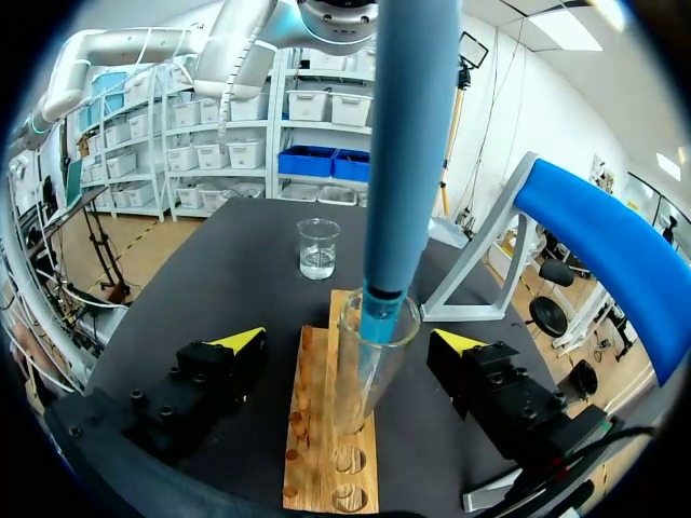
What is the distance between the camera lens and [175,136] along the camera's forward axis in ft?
5.657

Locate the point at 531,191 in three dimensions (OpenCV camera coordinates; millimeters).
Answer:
(201, -68, 186)

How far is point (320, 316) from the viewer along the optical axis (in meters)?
0.310

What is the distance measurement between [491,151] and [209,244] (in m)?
2.707

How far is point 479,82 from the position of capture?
157.6cm

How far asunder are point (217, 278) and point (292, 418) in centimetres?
26.1

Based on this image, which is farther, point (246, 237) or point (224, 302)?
point (246, 237)

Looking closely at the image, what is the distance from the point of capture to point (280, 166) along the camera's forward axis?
161.1 centimetres

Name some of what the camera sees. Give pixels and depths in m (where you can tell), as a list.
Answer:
- clear test tube (368,377)
- rack (320,432): 0.162 m
- beaker (317,249)

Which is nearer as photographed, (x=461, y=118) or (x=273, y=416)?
(x=273, y=416)

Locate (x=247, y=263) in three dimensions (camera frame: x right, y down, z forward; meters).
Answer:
(-0.184, 0.020, 0.380)

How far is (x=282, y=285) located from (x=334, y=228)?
12.4 centimetres

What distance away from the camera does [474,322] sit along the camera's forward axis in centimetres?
32.5

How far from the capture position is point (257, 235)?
1.512 ft

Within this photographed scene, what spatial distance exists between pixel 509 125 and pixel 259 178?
276.2 cm

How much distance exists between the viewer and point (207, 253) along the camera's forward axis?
0.386 meters

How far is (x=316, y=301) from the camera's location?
333 millimetres
